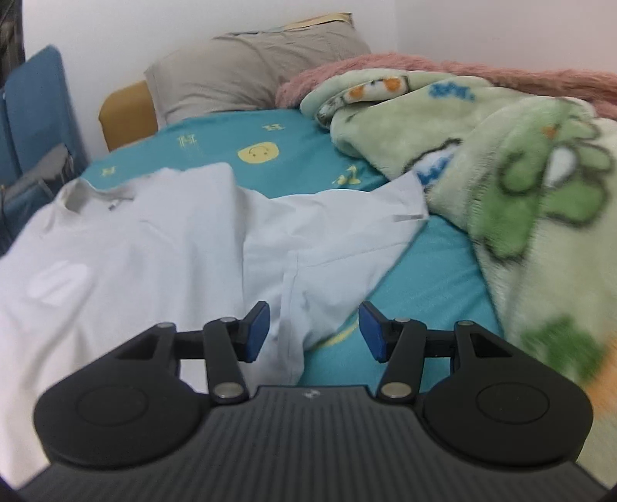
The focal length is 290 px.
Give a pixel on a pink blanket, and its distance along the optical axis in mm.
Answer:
(385, 64), 421 mm

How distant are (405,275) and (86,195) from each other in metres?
0.44

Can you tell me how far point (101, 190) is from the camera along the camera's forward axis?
0.34m

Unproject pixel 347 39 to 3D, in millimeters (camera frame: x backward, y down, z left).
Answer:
(-710, -600, -104)

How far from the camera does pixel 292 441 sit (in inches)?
1.58

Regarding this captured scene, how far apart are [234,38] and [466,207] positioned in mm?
784

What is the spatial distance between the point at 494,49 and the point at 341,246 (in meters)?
0.65

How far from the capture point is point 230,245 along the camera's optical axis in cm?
22.6

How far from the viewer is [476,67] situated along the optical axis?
12.94 inches

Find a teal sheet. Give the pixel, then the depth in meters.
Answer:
(435,270), 0.213 meters

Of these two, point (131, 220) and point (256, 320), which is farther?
point (131, 220)

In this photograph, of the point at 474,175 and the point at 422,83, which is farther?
the point at 422,83

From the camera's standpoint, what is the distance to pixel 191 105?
25.02 inches

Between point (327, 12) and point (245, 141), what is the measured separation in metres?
0.68

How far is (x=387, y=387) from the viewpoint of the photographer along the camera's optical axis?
57 millimetres

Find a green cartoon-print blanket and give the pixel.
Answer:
(531, 185)

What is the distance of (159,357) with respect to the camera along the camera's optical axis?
65 millimetres

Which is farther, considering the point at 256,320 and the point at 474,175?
the point at 474,175

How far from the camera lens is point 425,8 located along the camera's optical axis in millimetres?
635

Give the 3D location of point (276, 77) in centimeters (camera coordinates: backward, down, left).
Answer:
(-67.6, -43.1, 9.7)
